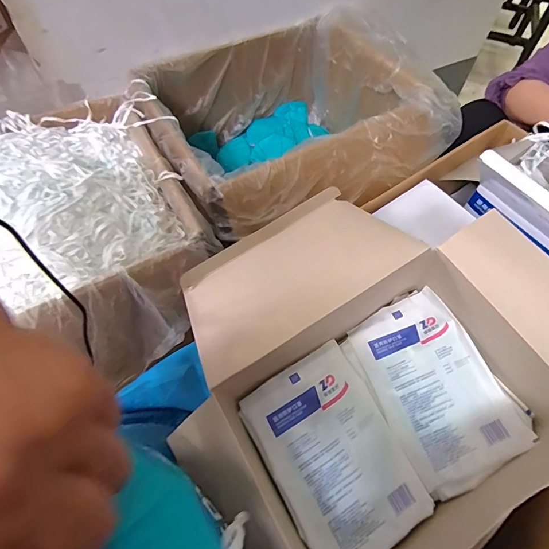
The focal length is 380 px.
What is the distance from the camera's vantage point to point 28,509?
13.9 cm

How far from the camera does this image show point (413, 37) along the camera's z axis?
1341 mm

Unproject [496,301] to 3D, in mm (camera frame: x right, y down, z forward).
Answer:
(219, 24, 371)

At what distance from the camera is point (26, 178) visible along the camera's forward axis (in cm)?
62.0

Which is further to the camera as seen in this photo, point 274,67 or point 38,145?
point 274,67

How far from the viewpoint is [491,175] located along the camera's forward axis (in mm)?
706

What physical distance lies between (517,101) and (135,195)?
2.736 ft

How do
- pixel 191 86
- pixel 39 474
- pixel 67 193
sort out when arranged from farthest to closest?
1. pixel 191 86
2. pixel 67 193
3. pixel 39 474

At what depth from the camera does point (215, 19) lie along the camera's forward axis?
3.367ft

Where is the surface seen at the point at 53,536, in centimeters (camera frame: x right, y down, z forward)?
(-7.4, 8.6, 14.6)

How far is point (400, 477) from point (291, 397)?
0.443 ft

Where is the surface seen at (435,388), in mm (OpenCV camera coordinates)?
(181, 124, 439)

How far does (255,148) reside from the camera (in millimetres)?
1093

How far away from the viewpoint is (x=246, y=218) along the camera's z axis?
0.687m

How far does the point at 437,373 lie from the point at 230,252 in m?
0.296

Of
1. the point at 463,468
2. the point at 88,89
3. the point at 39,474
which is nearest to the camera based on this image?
the point at 39,474

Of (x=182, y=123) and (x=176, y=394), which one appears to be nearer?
(x=176, y=394)

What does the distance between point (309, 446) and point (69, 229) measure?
477 millimetres

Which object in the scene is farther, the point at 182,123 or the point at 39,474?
the point at 182,123

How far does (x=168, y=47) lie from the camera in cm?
104.0

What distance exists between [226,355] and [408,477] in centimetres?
22.7

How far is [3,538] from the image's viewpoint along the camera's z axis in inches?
5.35

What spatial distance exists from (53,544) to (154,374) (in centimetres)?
40.6
